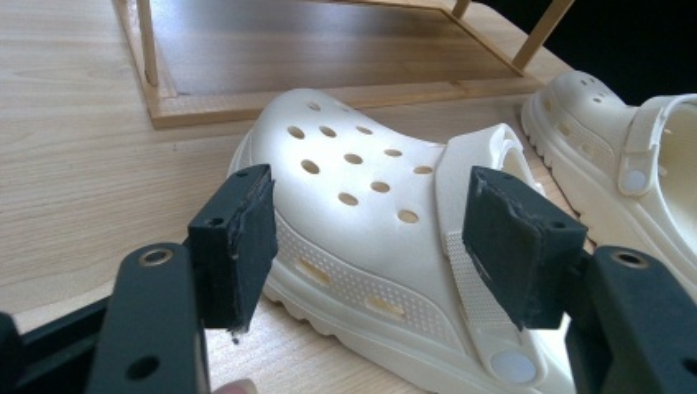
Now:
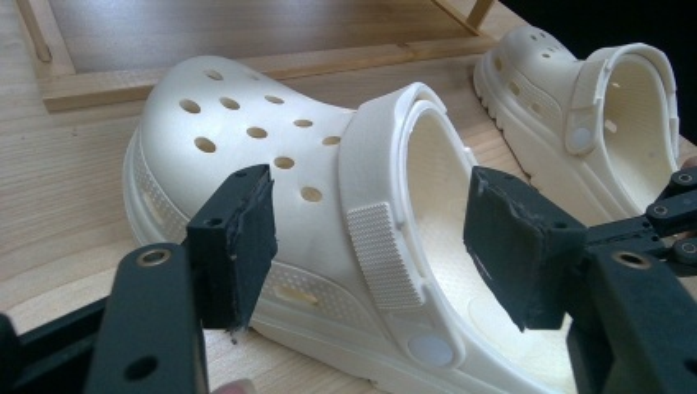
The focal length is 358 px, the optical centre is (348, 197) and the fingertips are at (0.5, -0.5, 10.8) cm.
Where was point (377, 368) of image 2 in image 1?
[452, 383]
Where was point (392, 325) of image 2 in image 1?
[477, 341]
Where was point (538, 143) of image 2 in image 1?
[588, 183]
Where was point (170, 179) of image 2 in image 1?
[280, 194]
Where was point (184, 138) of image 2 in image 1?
[293, 160]
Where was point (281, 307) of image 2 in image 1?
[369, 318]
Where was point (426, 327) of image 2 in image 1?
[513, 344]
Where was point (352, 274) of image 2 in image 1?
[443, 290]
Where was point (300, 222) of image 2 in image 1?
[397, 240]
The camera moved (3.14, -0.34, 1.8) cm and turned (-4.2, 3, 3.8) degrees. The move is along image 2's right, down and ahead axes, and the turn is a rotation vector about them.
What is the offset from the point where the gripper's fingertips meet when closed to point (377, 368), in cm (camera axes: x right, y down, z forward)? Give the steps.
Same point in image 1: (452, 383)
Lens distortion: small
Without the rotation = (452, 383) rotated by (4.2, -3, -3.8) degrees = (439, 342)
Disparity in x = 439 - 377 = 62 px
Pixels from centre = 439 - 348 = 91 px
Depth = (focal length · move right - pixels from centre · move ahead) / disparity = (358 · 3.14 - 91 · 1.8) / 62 = (1124.12 - 163.8) / 62 = 960.32 / 62 = 15.5 cm
Right of the camera = (x - centre x) · depth / focal length = (377 - 348) · 15.5 / 358 = 1.3 cm
Down from the camera = (y - centre y) · depth / focal length = (368 - 197) · 15.5 / 358 = 7.4 cm
Offset = (right, down, depth) - fingertips = (1.3, 7.4, 15.5) - (0.5, -0.5, 10.8) = (0.8, 7.9, 4.7) cm
Would the fingertips close on that exact spot? no
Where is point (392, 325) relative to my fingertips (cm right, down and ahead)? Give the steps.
Same point in image 1: (477, 341)
Lens distortion: small
Without the rotation = (477, 341) rotated by (4.2, -3, -3.8) degrees = (461, 301)
Disparity in x = 461 - 392 = 69 px
Pixels from centre = 461 - 348 = 113 px
Depth = (focal length · move right - pixels from centre · move ahead) / disparity = (358 · 3.14 - 113 · 1.8) / 69 = (1124.12 - 203.4) / 69 = 920.72 / 69 = 13.3 cm
Right of the camera = (x - centre x) · depth / focal length = (392 - 348) · 13.3 / 358 = 1.6 cm
Down from the camera = (y - centre y) · depth / focal length = (325 - 197) · 13.3 / 358 = 4.8 cm
Offset = (right, down, depth) - fingertips = (1.6, 4.8, 13.3) - (0.5, -0.5, 10.8) = (1.1, 5.3, 2.5) cm
Would the fingertips close on that exact spot? no
